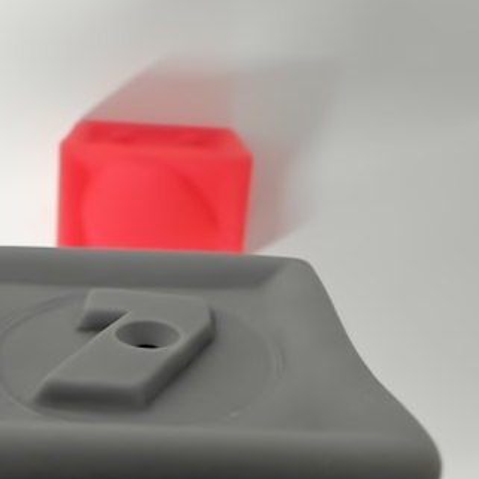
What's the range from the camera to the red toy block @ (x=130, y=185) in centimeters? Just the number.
21.1
